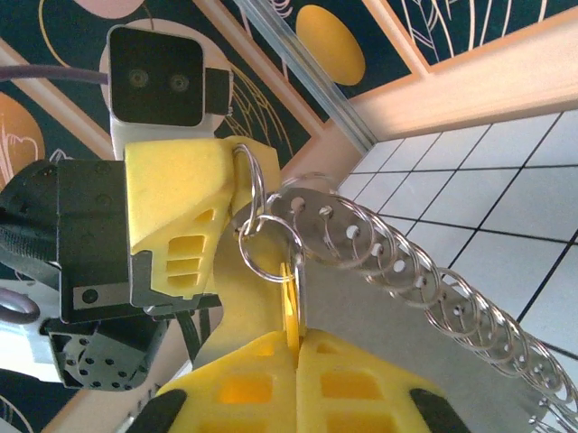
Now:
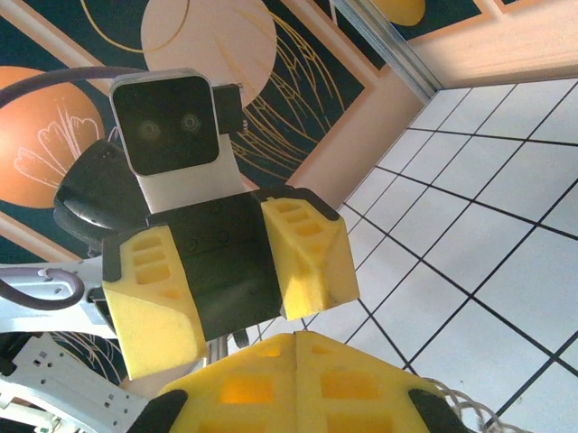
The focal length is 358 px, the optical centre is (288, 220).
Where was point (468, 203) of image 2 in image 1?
[414, 222]
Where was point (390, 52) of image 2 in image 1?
[333, 107]
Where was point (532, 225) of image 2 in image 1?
[473, 231]
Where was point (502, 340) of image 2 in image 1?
hidden
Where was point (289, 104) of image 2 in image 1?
hidden
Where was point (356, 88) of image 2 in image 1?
[303, 137]
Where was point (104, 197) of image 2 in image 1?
moved
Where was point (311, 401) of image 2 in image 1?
on the gripper
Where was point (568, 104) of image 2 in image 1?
[485, 141]
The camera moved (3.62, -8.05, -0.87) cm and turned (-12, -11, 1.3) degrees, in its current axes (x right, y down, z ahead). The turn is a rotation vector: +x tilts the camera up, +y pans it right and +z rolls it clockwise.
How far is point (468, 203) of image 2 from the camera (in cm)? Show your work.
Same point in image 1: (414, 222)
Lens distortion: small
Corrected for the turn = (414, 222) rotated by (12, 11, -1.3) degrees = (501, 138)
Disparity in y = 138 - 203 = -65 px
Pixels from centre = 138 - 220 = -82 px
Depth = (focal length * move down - pixels from centre * move ahead) / disparity = (358 * (-8.05) - (-82) * (-0.87)) / (-65) = (-2881.9 - 71.34) / (-65) = -2953.24 / (-65) = 45.4 cm
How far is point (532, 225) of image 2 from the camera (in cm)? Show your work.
Same point in image 1: (473, 231)
Lens distortion: small
Corrected for the turn = (473, 231) rotated by (12, 11, -1.3) degrees = (575, 146)
Disparity in y = 146 - 225 = -79 px
Pixels from centre = 146 - 220 = -74 px
Depth = (focal length * move down - pixels from centre * move ahead) / disparity = (358 * (-8.05) - (-74) * (-0.87)) / (-79) = (-2881.9 - 64.38) / (-79) = -2946.28 / (-79) = 37.3 cm
